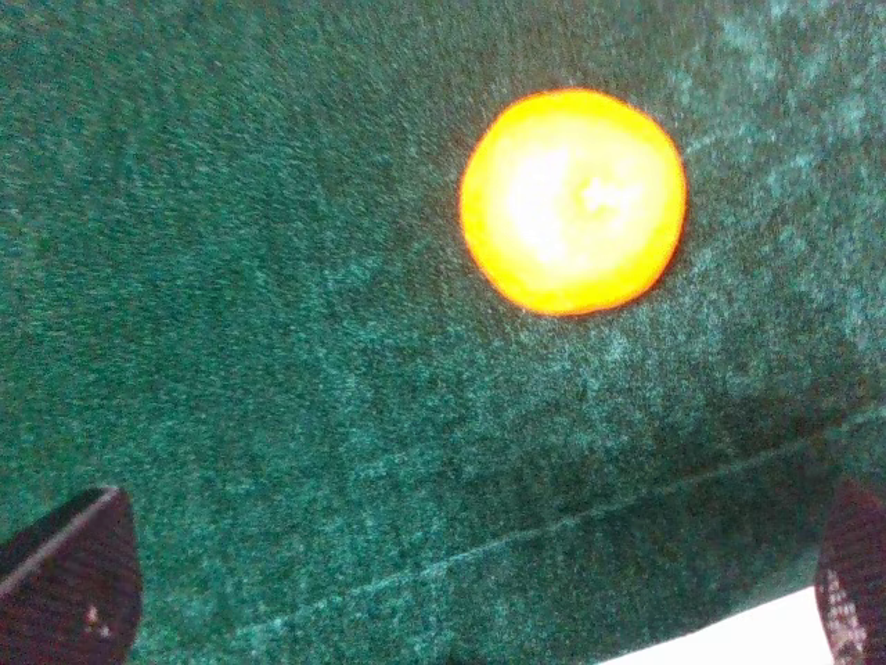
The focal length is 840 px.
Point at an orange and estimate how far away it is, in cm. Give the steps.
Position in the image: (573, 193)
Opposite edges: (460, 201), (685, 201)
Size in the image = 685 − 460 = 225 px
Physical size ≈ 7.3 cm
Depth = focal length × physical size ÷ size in the image = 840 × 7.3 ÷ 225 = 27.3 cm
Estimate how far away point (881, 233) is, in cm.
33.3
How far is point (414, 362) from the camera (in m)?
0.315
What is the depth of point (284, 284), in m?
0.307
